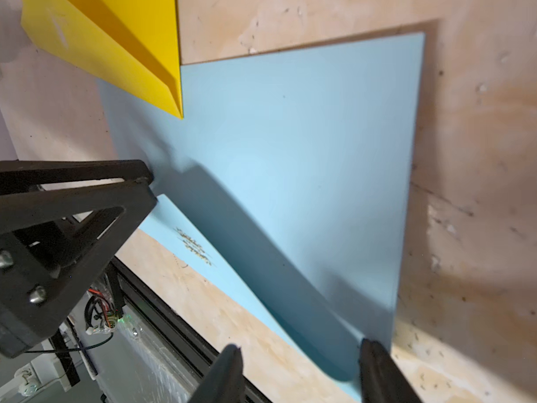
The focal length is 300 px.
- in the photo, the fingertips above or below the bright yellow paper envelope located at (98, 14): below
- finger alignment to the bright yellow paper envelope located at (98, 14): left 111 mm and up 96 mm
